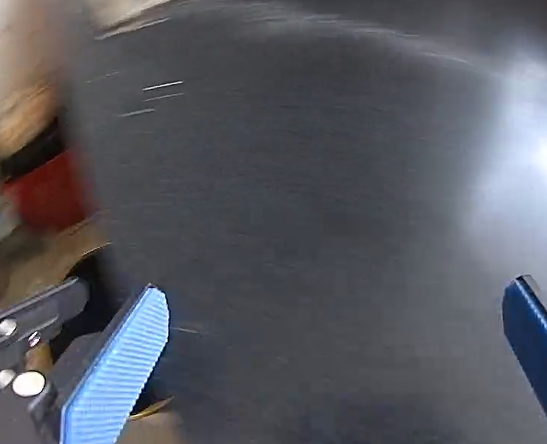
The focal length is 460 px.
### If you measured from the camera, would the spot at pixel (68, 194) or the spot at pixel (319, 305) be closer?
Comparing the spot at pixel (68, 194) and the spot at pixel (319, 305), the smaller distance from the camera belongs to the spot at pixel (319, 305).

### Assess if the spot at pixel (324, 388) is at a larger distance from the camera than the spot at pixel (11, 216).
no

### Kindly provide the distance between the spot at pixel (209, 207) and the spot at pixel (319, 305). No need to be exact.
The distance of the spot at pixel (209, 207) from the spot at pixel (319, 305) is about 0.10m.

